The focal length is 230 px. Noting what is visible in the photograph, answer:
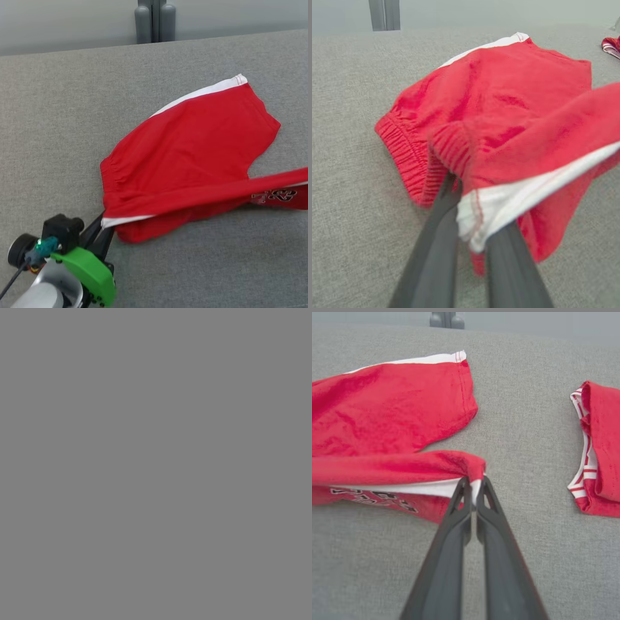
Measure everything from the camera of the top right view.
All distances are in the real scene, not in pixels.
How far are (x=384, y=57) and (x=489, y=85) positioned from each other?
13.9 centimetres

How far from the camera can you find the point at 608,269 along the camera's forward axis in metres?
0.171

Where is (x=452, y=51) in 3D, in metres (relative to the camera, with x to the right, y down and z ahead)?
(-0.019, -0.144, 0.320)

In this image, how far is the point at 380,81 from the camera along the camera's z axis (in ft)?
0.812

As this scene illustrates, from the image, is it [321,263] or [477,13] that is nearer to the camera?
[321,263]

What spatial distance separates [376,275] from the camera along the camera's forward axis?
0.138 meters

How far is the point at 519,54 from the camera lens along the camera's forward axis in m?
0.320

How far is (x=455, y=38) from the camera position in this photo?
0.355m

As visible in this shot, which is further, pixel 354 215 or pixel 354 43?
pixel 354 43

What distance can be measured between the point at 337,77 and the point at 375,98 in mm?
56

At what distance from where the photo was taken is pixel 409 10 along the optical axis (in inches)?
24.02

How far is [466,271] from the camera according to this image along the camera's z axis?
14.8 cm

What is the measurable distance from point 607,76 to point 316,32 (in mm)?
634

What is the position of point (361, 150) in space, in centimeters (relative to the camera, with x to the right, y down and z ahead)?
(-8.5, -0.3, 18.7)

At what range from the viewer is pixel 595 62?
0.377 meters

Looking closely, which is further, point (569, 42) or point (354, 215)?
point (569, 42)

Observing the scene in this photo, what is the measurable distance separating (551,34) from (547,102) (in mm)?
260

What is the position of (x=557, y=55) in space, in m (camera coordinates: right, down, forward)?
(0.138, -0.148, 0.345)

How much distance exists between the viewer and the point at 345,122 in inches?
7.98

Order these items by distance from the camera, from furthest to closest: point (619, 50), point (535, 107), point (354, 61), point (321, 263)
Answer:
point (619, 50) > point (354, 61) > point (535, 107) > point (321, 263)

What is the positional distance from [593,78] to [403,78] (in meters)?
0.270

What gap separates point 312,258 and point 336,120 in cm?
11.6

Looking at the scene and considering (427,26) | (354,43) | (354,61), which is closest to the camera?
(354,61)
